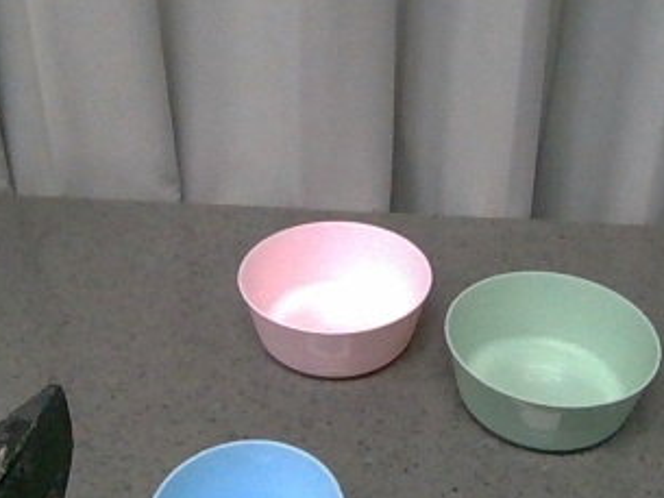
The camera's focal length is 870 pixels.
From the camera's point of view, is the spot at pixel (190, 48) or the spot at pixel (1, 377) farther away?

spot at pixel (190, 48)

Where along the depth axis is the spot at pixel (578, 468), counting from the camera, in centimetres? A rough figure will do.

46

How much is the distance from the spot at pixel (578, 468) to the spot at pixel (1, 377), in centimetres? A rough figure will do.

34

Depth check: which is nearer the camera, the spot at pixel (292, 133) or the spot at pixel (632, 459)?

spot at pixel (632, 459)

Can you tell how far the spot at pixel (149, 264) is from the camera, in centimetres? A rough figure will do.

63

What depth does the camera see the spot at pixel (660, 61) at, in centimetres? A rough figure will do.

62

